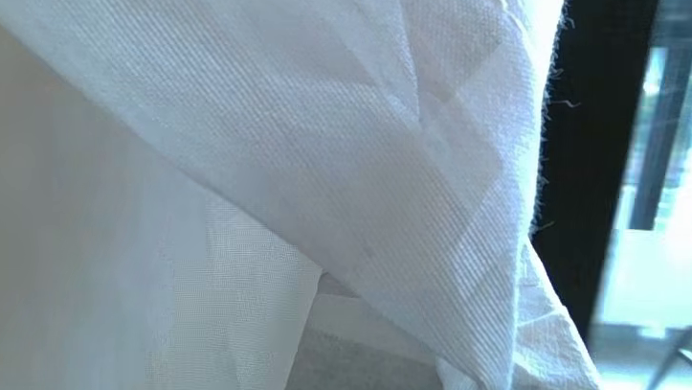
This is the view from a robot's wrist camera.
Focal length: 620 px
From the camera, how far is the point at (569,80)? Approximately 12.9 inches.
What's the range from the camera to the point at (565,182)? Its depth is about 13.6 inches.
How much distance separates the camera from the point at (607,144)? Looks like 13.4 inches.
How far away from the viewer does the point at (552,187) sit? Its depth is about 13.7 inches.
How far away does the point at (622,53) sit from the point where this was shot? Approximately 12.9 inches.
